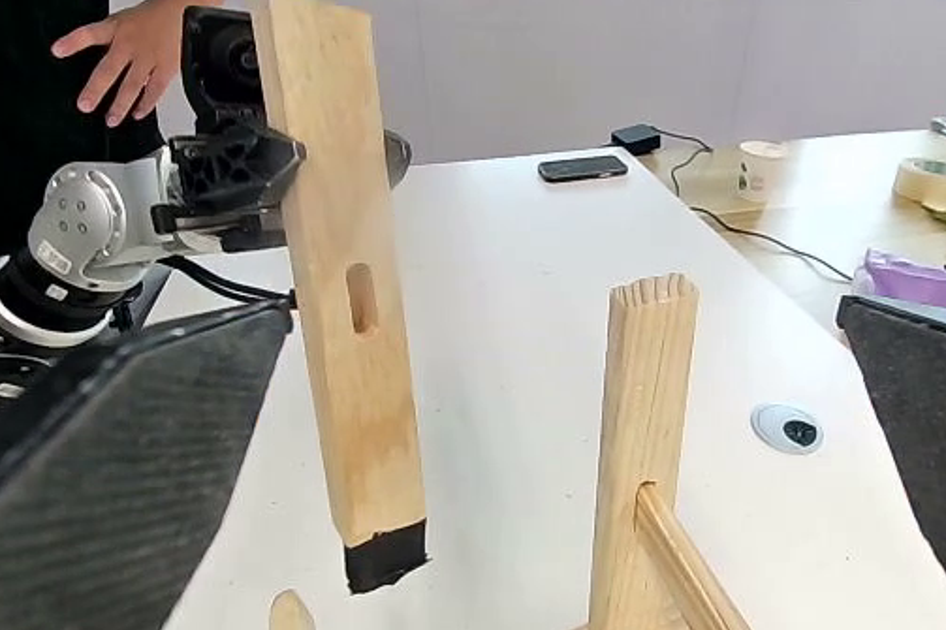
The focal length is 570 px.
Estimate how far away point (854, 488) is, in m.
0.450
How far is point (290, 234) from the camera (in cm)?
20.7
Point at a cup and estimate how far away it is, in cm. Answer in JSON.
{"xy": [760, 168], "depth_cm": 96.1}
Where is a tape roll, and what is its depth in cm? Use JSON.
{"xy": [935, 183], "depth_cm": 98.1}
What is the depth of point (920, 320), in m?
0.079
